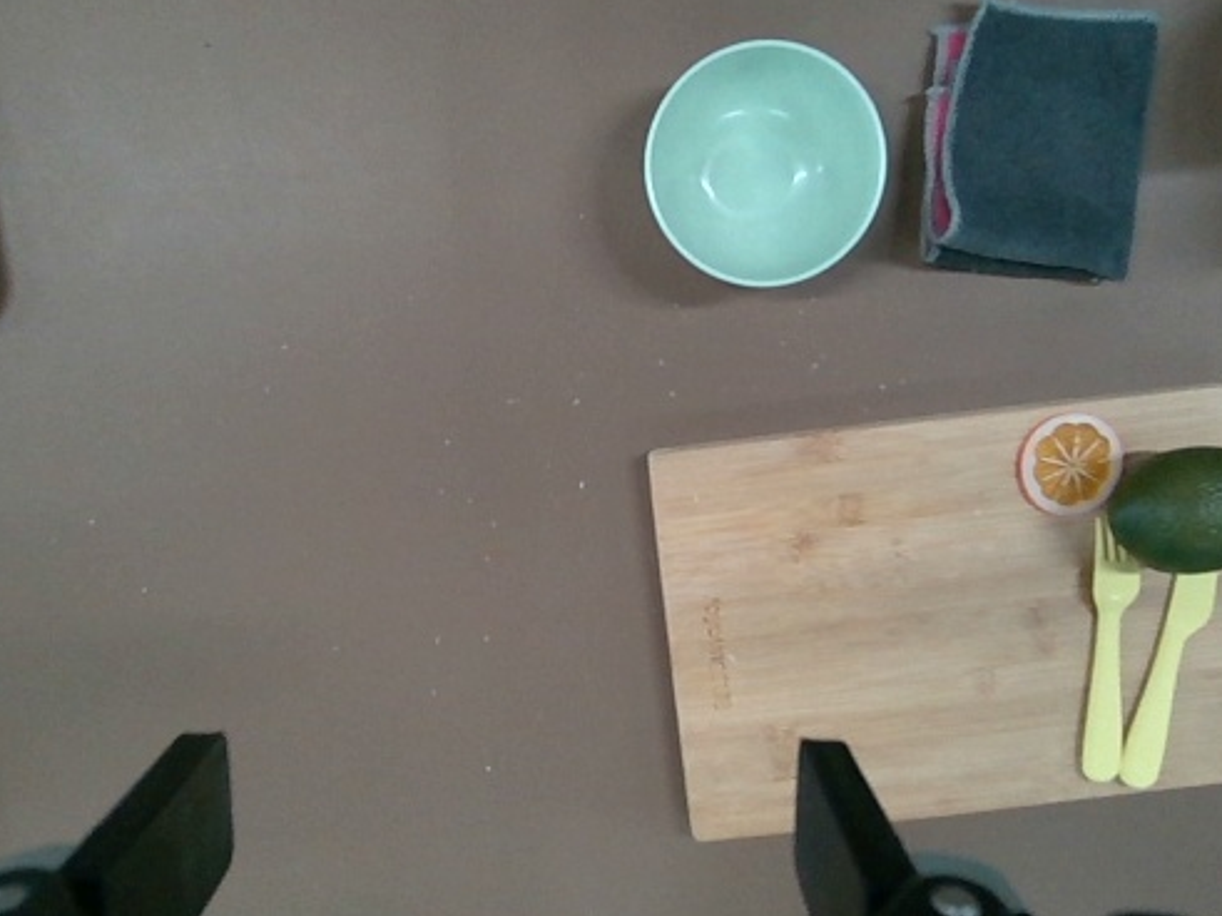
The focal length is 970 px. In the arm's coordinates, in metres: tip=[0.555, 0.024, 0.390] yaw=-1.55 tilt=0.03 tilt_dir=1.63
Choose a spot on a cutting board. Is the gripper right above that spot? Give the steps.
Cutting board: pixel (869, 593)
Going straight down, the gripper lands at: (580, 436)
Offset right in the picture ≈ 0.163 m
Offset up in the picture ≈ -0.091 m
Picture right, in the arm's axes = (cos(yaw), sin(yaw)) = (cos(-1.55), sin(-1.55)) = (0.021, -1.000)
Picture up, in the arm's axes = (-sin(yaw), cos(yaw)) = (1.000, 0.021)
Move = offset right · picture right + offset up · picture up = 0.163 · (0.021, -1.000) + (-0.091) · (1.000, 0.021) = (-0.088, -0.165) m
New position = tip + move = (0.555, 0.024) + (-0.088, -0.165) = (0.467, -0.141) m
Distance to move = √((-0.088)² + (-0.165)²) = 0.187 m
Lined up (within 0.02 m)? 0.187 ≥ 0.02, so no
